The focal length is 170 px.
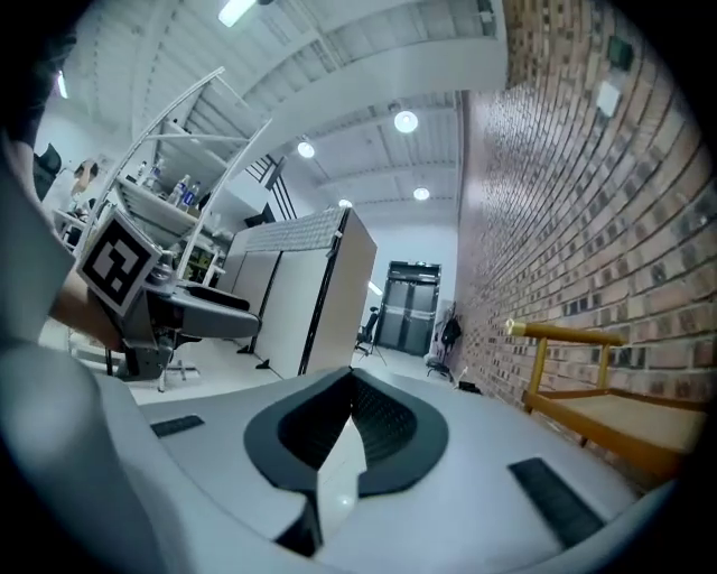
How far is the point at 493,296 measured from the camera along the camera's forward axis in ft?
4.56

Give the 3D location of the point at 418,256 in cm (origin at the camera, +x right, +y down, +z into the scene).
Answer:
(234.7, -95.8, 586.0)

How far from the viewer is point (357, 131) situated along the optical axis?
403.4 cm

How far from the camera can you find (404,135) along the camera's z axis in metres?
3.85

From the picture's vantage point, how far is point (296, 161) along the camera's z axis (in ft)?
16.69

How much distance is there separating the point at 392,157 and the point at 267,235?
4.98 meters

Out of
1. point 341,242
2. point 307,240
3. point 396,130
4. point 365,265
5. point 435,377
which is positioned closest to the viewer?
point 341,242

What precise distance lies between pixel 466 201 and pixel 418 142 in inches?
93.21

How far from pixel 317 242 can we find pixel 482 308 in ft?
6.70

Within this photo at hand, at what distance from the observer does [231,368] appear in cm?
119.5

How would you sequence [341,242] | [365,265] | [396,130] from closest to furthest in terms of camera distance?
[341,242] < [365,265] < [396,130]

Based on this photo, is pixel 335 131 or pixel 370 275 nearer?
pixel 370 275

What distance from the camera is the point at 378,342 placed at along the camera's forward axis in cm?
578.7

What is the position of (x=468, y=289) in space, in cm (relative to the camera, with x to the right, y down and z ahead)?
(209.3, 13.4, 271.9)

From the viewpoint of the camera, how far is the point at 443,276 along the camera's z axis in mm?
5291

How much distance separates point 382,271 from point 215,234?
5.33 metres

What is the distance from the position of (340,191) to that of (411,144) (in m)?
3.41

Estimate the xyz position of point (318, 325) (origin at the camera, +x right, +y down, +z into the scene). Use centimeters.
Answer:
(-30.0, 36.9, 139.4)

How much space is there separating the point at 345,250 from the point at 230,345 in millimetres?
1753

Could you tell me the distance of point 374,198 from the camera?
22.270ft

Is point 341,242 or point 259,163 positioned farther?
point 259,163

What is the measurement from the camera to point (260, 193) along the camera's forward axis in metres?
3.29

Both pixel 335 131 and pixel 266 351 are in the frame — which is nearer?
pixel 266 351
